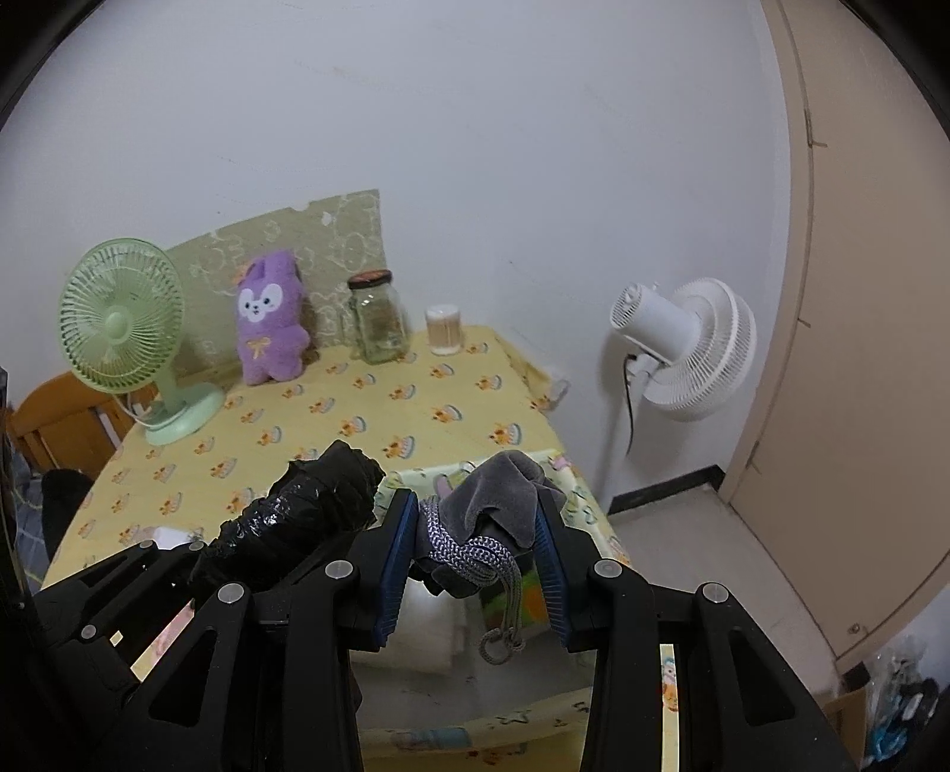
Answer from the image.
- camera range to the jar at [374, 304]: 52 cm.
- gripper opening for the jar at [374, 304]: 8 cm.
